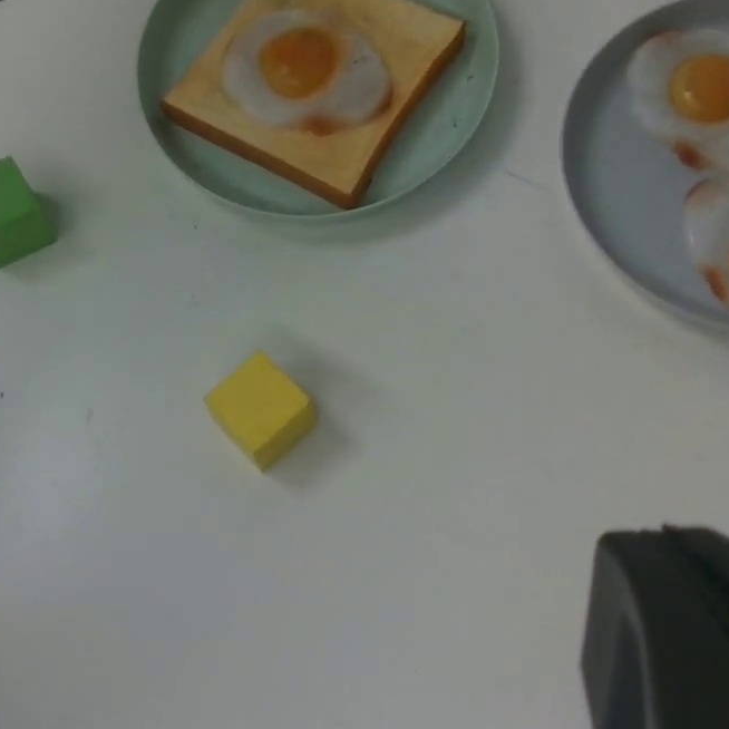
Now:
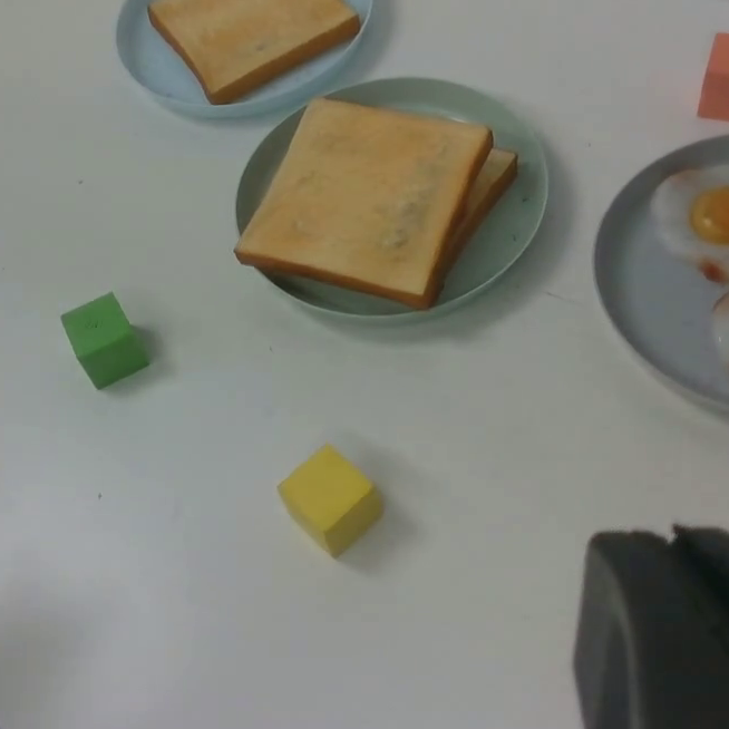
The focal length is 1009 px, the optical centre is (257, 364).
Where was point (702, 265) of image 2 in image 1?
[678, 147]
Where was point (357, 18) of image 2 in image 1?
out of view
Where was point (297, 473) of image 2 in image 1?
[223, 383]
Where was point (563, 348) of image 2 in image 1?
[520, 238]
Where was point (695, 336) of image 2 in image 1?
[664, 230]
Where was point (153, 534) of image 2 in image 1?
[62, 441]
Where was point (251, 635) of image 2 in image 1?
[171, 556]
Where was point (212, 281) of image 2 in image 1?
[127, 143]
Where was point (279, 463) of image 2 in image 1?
[203, 363]
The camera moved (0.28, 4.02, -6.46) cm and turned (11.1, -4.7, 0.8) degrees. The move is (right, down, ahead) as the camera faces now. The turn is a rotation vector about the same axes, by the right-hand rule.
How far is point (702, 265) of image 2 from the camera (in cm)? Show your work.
Same point in image 1: (678, 147)
Lens distortion: small
Without the rotation = (678, 147) rotated by (-11.1, 4.7, -0.8) degrees = (766, 335)
Shift in y = 335 - 265 = 70 px
Pixels from centre = 335 - 364 = -29 px
Depth = (focal length * move down - pixels from centre * move ahead) / shift = (1009 * 4.02 - (-29) * (-6.46)) / 70 = (4056.18 - 187.34) / 70 = 3868.84 / 70 = 55.3 cm
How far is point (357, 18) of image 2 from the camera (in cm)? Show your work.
Same point in image 1: out of view, so can't triangulate
Depth by eye: about 69.1 cm
